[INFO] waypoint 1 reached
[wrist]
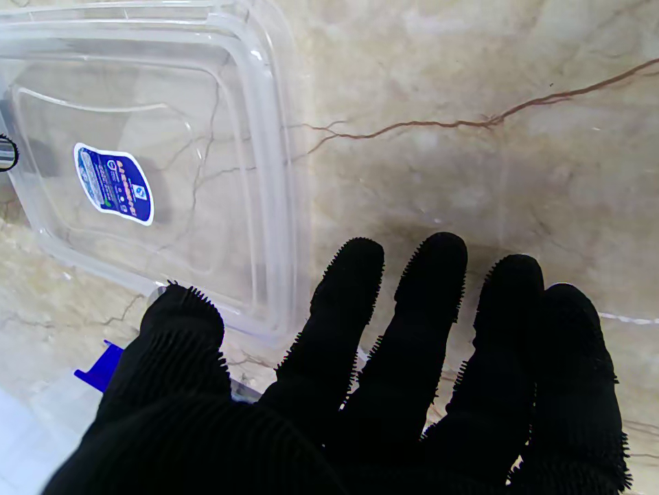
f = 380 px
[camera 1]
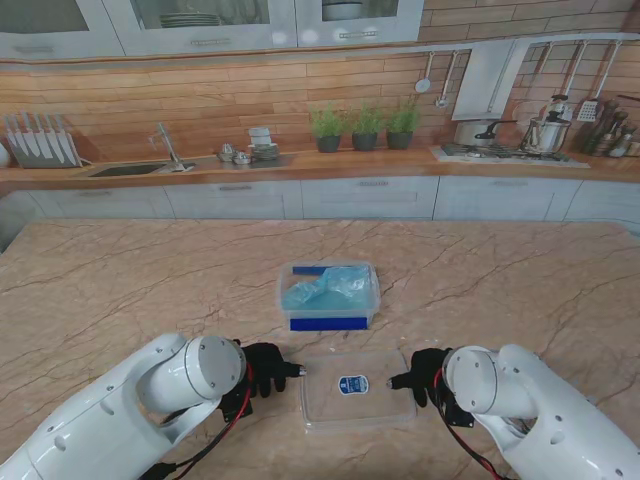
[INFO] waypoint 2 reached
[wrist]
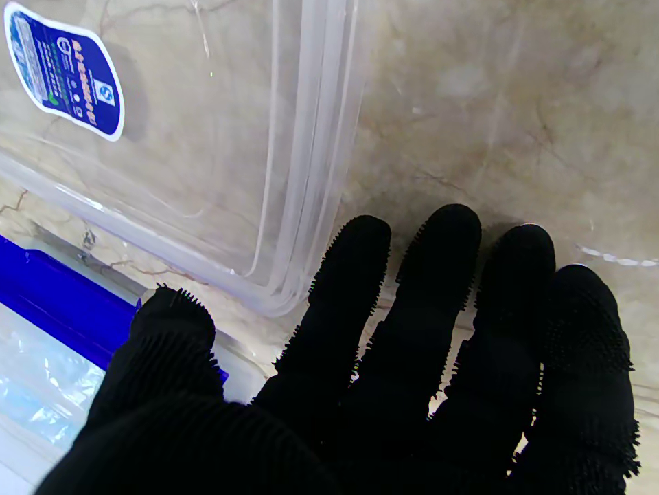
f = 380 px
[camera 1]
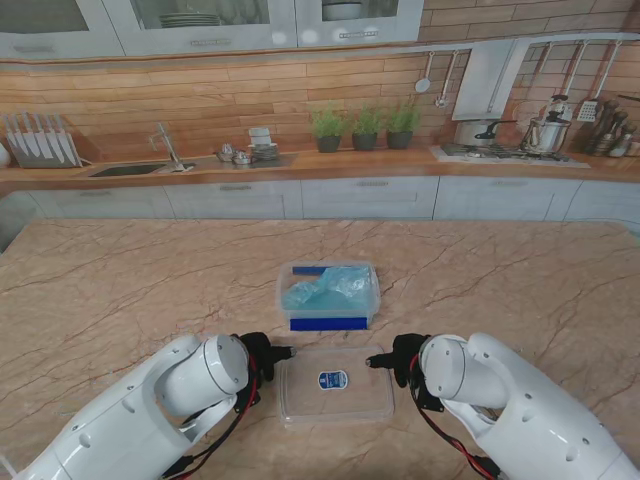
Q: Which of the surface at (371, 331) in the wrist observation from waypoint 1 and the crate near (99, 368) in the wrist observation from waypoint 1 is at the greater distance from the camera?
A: The crate near (99, 368) in the wrist observation from waypoint 1, I'd say.
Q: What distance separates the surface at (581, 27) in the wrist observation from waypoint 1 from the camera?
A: It's about 3.5 in away.
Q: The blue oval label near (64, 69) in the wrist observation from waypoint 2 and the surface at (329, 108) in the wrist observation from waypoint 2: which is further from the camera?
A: The blue oval label near (64, 69) in the wrist observation from waypoint 2, by depth.
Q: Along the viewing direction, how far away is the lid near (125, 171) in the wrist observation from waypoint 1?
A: The depth is 8.1 in.
